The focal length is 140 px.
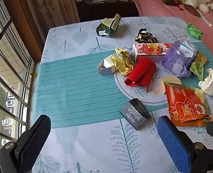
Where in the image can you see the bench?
[75, 149]

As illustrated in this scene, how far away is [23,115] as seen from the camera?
2.154 ft

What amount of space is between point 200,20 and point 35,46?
4.208 feet

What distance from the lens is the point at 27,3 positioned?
60.7 centimetres

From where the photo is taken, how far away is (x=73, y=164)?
0.858 feet

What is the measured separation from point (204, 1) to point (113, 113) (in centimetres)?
160.8

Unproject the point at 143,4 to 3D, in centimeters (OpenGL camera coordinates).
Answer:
(32.6, 71.4, -100.6)

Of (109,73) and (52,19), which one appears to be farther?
(52,19)

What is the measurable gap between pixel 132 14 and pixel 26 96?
111.4 cm

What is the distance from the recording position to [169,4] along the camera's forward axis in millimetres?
940

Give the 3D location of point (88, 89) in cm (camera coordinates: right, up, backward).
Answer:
(-4.8, -0.7, -36.7)

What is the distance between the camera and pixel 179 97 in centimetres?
29.7

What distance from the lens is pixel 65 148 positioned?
11.12 inches

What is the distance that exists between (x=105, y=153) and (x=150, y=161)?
0.104 m

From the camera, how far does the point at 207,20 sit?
0.815 meters

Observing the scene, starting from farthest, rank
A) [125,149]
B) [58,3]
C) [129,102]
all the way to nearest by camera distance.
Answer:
1. [58,3]
2. [129,102]
3. [125,149]

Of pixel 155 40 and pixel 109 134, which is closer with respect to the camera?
pixel 109 134

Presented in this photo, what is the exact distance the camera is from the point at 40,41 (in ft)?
2.738
